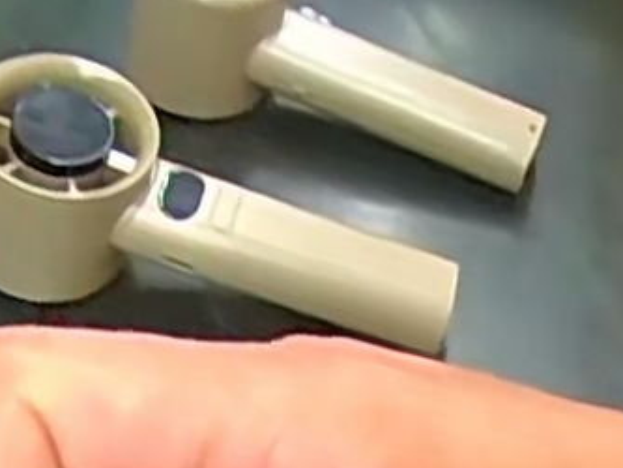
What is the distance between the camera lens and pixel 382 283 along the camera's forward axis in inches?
16.00

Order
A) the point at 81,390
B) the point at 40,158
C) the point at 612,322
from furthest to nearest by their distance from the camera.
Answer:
the point at 612,322 > the point at 40,158 > the point at 81,390

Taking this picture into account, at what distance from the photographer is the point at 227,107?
1.595ft

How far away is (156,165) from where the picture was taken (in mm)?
405

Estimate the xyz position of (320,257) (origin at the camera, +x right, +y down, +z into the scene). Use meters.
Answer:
(0.003, 0.007, 0.406)

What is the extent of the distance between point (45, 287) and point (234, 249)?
2.38 inches

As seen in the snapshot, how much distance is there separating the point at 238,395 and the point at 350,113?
0.33 metres

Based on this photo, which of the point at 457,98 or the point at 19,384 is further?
the point at 457,98

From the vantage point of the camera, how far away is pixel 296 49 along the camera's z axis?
18.48 inches

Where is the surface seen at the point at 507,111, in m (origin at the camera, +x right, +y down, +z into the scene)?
(0.070, -0.044, 0.458)

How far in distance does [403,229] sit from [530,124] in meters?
0.06

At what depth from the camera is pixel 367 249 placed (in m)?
0.41

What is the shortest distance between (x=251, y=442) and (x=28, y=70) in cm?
26.3

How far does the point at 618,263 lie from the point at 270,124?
0.14 m

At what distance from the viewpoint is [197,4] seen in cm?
44.8

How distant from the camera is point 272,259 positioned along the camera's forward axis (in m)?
0.41

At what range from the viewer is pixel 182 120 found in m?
0.48

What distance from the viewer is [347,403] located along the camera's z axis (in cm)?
15.5

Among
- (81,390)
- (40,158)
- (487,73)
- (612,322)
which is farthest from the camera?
(487,73)

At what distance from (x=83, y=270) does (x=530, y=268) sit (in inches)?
6.15

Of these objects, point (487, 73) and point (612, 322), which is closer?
point (612, 322)

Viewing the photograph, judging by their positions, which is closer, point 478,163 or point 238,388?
point 238,388

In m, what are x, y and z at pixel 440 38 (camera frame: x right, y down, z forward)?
(0.064, -0.096, 0.639)
